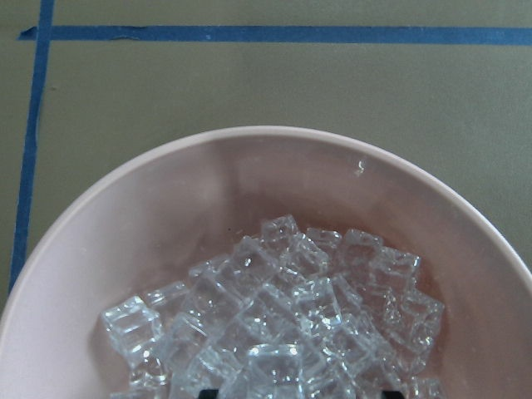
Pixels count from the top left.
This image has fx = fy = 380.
Operator: the ice located at (134, 326) broader than 1 cm
Robot: yes
Operator: How far away from the viewer does the ice located at (134, 326) sit?
Robot: 19.0 cm from the camera.
